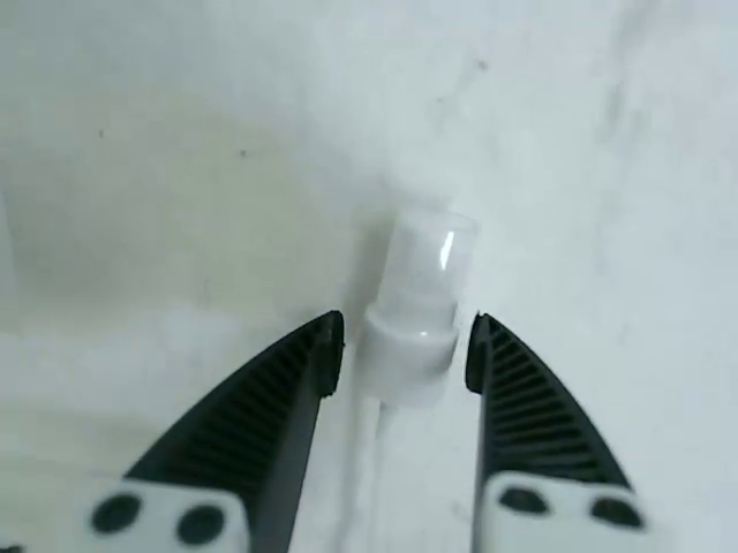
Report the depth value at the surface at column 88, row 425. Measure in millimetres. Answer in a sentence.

Relative to the camera, the surface at column 88, row 425 sits at a depth of 144 mm.

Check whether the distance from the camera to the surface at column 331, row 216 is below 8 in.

yes

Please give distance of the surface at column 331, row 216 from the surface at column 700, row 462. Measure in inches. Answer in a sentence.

As the crow flies, the surface at column 331, row 216 to the surface at column 700, row 462 is 5.6 in.

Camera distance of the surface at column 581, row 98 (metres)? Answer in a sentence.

The depth of the surface at column 581, row 98 is 0.127 m.

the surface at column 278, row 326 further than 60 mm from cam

yes

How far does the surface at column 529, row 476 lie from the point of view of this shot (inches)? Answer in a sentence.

Looking through the camera, the surface at column 529, row 476 is about 3.2 in away.

